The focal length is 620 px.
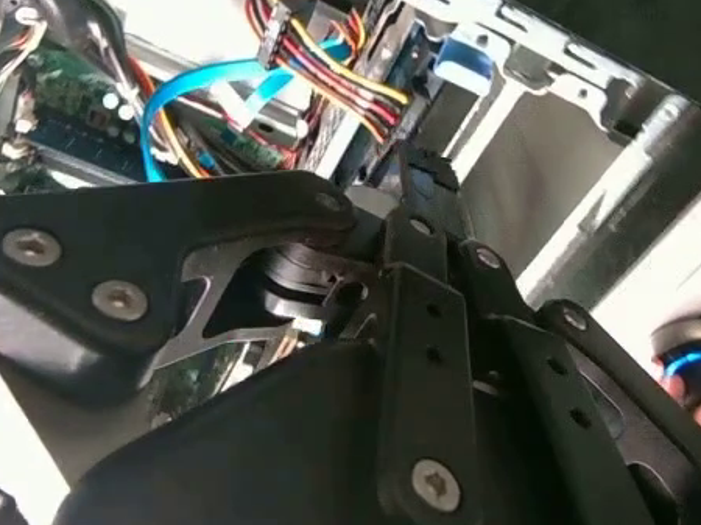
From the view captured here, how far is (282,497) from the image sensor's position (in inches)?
2.52

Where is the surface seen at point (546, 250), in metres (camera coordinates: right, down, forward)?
(0.067, -0.004, 0.209)

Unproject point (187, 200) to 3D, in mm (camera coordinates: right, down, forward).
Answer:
(-25, -10, 94)

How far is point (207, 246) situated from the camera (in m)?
0.09

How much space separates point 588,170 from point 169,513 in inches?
8.61

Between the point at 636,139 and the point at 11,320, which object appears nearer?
the point at 11,320

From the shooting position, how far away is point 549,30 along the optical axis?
0.16 m

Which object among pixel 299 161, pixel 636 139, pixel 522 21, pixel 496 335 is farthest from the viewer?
pixel 299 161

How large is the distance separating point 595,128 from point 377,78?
103mm

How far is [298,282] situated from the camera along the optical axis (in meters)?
0.11

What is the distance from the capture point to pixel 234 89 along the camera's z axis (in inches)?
11.29

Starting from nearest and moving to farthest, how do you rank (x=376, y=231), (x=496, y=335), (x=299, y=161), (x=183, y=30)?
1. (x=496, y=335)
2. (x=376, y=231)
3. (x=299, y=161)
4. (x=183, y=30)

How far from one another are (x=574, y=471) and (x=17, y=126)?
0.33 meters

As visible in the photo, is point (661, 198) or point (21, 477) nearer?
point (21, 477)

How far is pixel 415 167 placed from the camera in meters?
0.15

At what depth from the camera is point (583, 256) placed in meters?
0.20

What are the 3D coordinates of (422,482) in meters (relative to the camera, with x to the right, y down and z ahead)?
(0.008, 0.023, 0.065)

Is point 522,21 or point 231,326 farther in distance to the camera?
point 522,21

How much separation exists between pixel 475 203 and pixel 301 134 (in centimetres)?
11.1

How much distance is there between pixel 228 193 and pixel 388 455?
0.171ft

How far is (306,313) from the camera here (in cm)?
10.9

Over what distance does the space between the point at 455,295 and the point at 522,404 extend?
0.77 inches

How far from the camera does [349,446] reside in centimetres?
7.3
